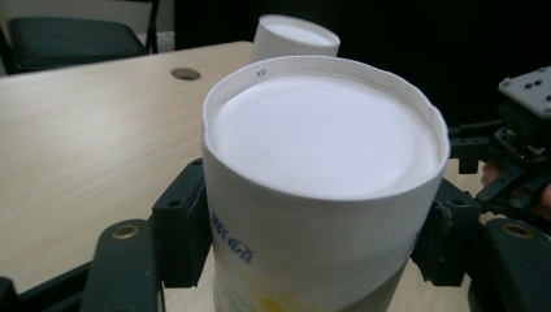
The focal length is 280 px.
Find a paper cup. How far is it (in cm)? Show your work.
Pixel: (326, 146)
Edge pixels: (207, 183), (438, 183)
Apparent size = 438 − 207 = 231 px
Actual size ≈ 5.2 cm
Distance = focal length × actual size / apparent size = 280 × 5.2 / 231 = 6.3 cm
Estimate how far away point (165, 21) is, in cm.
170.7
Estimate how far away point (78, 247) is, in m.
0.221
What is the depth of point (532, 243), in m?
0.060
